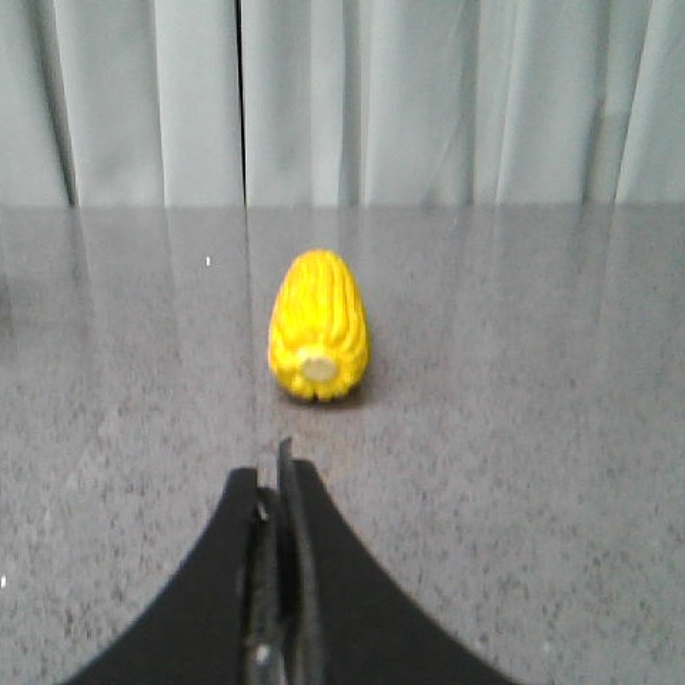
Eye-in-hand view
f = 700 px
The corn is positioned to the gripper's right.
In the gripper's forward direction, the gap from the tips to the corn measures 0.223m.
